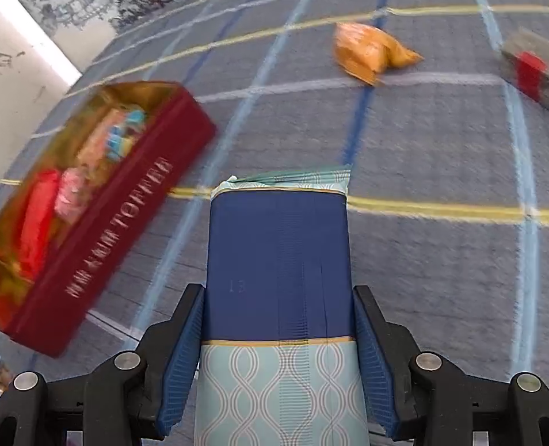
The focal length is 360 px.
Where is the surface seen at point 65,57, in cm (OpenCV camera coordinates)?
(-73.8, -57.0, 98.9)

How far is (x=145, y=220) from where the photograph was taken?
254 millimetres

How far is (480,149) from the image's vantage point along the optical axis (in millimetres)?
174

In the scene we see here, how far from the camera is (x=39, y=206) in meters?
0.291

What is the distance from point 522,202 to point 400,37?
0.609 feet

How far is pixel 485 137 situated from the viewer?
0.176m

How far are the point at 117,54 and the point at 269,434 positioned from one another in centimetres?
72.0

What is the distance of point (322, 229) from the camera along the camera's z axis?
0.129 metres

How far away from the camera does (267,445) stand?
3.41 inches

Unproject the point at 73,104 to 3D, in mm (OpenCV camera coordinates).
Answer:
(-366, -210, 544)

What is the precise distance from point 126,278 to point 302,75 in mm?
213

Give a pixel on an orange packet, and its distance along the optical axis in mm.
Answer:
[370, 49], 216 mm

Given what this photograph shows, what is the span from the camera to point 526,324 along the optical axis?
0.120 metres

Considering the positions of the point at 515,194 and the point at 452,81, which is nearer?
the point at 515,194

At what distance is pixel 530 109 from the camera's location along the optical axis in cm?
17.0

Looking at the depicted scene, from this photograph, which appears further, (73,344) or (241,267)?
(73,344)

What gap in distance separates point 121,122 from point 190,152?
12.9 cm

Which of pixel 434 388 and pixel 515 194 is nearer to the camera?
pixel 434 388

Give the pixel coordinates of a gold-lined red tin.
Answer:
(114, 231)
